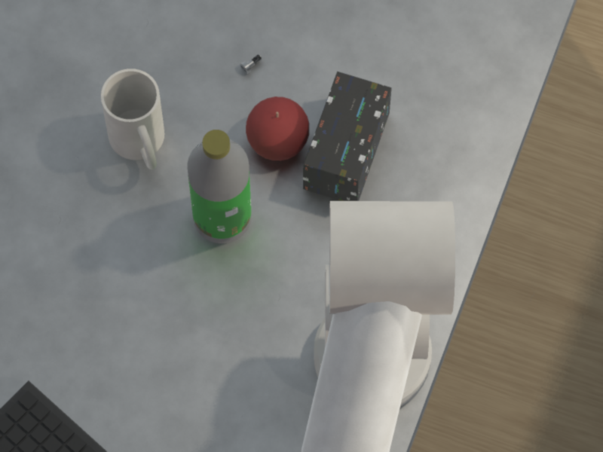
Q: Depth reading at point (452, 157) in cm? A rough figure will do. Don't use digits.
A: two hundred eighty centimetres
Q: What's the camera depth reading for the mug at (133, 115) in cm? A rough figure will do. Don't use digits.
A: two hundred eighty-two centimetres
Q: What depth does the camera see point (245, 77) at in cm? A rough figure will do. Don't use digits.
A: two hundred eighty-four centimetres
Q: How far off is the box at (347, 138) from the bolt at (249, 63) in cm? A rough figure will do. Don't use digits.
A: eighteen centimetres
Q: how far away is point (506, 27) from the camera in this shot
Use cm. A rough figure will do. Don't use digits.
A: two hundred eighty-seven centimetres
